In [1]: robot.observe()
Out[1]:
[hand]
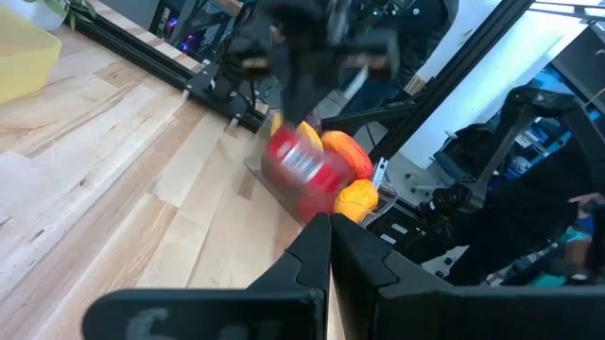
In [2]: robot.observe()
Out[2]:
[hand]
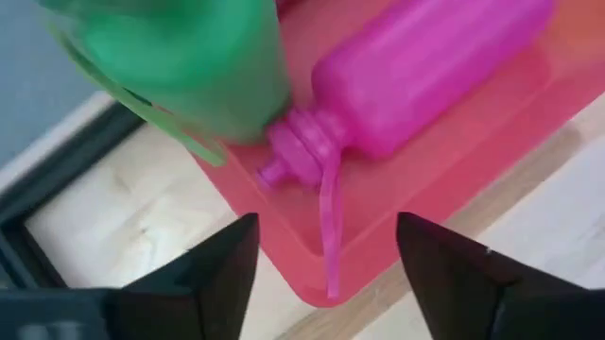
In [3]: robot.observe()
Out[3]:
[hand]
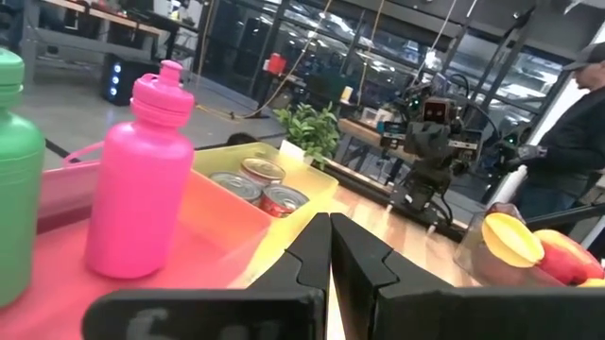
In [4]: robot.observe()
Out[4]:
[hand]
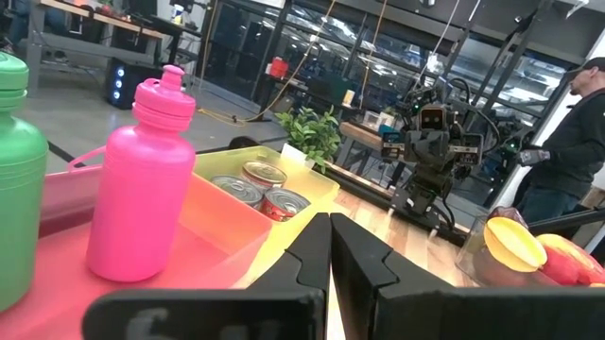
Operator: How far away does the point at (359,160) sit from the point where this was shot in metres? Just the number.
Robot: 3.18
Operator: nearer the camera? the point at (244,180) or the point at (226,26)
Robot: point at (244,180)
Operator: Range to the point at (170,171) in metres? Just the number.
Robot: 0.26
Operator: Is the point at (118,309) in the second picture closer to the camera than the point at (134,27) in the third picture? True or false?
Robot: True
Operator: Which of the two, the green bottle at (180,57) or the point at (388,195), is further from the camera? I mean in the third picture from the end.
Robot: point at (388,195)
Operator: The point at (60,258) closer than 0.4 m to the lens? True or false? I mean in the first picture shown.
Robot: True
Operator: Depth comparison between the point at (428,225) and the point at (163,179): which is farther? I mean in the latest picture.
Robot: point at (428,225)
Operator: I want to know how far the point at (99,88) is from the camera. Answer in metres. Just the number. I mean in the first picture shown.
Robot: 0.47
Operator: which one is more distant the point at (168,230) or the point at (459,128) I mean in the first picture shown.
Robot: point at (459,128)
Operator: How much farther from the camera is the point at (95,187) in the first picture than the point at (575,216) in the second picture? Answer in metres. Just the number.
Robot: 0.12
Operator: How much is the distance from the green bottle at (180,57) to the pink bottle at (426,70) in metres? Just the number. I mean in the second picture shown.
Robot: 0.13
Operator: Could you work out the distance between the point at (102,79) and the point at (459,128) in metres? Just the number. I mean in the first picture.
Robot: 3.84
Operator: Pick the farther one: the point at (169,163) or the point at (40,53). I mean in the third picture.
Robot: point at (40,53)
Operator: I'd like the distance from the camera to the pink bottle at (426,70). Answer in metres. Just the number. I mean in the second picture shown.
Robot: 0.17
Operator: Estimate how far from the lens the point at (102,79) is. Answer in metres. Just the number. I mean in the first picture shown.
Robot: 0.49
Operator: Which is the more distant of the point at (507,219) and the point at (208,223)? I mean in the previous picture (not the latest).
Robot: point at (507,219)
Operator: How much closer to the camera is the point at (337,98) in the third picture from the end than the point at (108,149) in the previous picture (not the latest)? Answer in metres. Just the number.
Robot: 0.07
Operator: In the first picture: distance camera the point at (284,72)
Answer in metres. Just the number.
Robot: 0.32
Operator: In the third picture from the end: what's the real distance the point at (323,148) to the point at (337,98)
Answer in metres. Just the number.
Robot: 0.03
